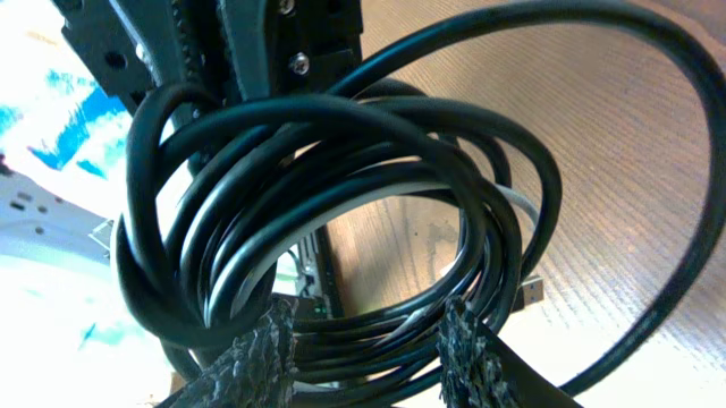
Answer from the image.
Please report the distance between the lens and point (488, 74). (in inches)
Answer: 14.0 inches
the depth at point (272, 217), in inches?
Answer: 3.3 inches
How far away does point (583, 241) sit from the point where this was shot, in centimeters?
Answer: 23.2 centimeters
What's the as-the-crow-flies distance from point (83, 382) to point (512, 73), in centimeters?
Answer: 165.3 centimeters
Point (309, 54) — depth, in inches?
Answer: 5.3 inches
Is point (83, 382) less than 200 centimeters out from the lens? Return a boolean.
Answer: true
